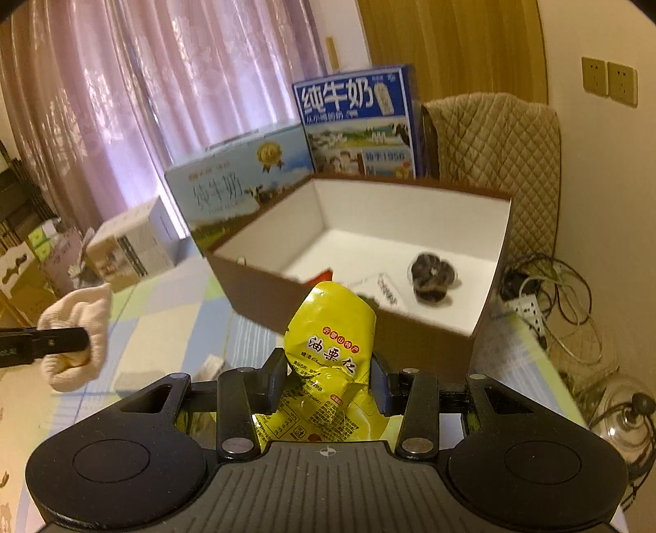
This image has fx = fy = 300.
The power strip at pixel (533, 304) has a depth from the camera of 0.608 m.
The picture puts the crinkled yellow snack packet at pixel (332, 328) at a depth of 0.136 m.
Taking depth into account, the crinkled yellow snack packet at pixel (332, 328) and the white packet at pixel (386, 290) are 0.255 m apart.
